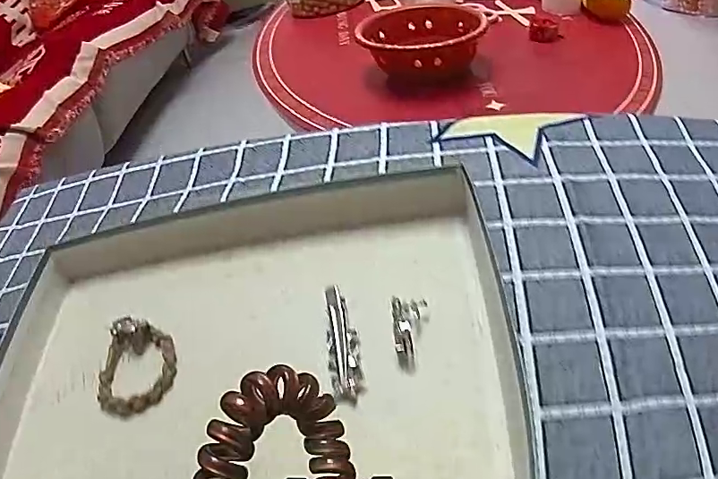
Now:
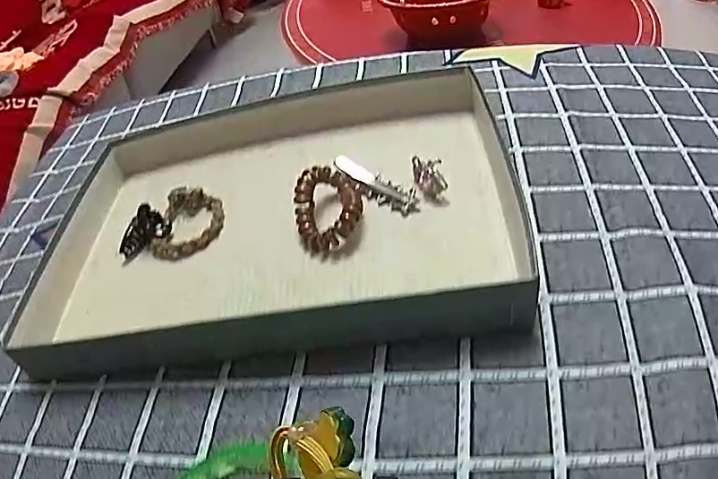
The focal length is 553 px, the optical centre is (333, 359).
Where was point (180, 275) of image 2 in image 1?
[129, 441]
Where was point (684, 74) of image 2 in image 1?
[706, 155]
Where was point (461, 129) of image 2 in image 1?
[450, 243]
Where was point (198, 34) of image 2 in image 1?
[171, 56]
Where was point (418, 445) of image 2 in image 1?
out of view
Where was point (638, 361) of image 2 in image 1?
out of view
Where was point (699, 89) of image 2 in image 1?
out of view
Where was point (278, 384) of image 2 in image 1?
out of view
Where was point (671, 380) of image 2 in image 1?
out of view
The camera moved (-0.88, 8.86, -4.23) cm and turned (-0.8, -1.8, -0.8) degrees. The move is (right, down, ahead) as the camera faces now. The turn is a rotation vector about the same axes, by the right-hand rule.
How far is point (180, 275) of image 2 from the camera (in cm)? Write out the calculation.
Same point in image 1: (129, 441)
Lens distortion: too large to triangulate
Depth by eye ≈ 32.5 cm
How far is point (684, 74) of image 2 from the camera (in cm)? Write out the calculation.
Same point in image 1: (706, 155)
Lens distortion: too large to triangulate
Depth by eye ≈ 34.8 cm
